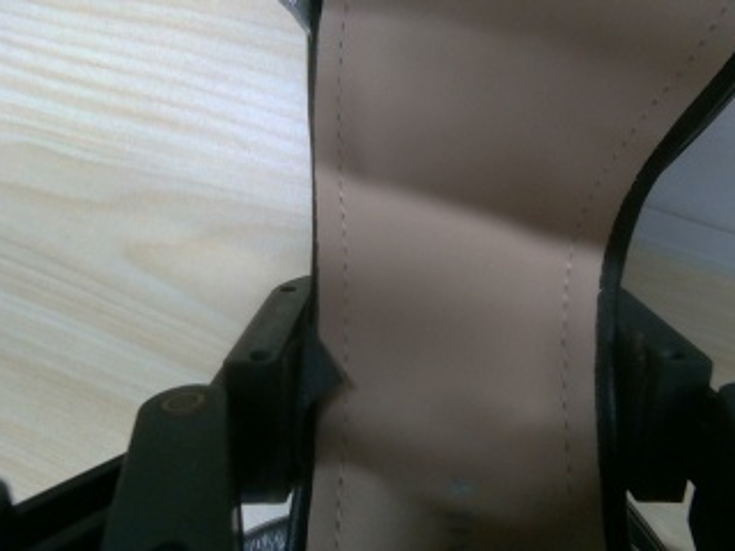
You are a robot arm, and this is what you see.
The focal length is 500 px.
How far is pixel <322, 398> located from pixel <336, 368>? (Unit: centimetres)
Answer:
0.5cm.
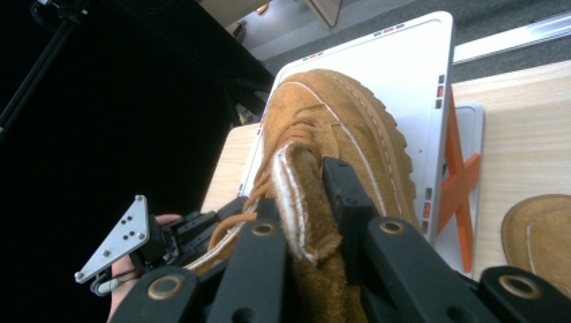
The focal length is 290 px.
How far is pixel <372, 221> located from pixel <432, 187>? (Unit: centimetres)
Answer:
17.6cm.
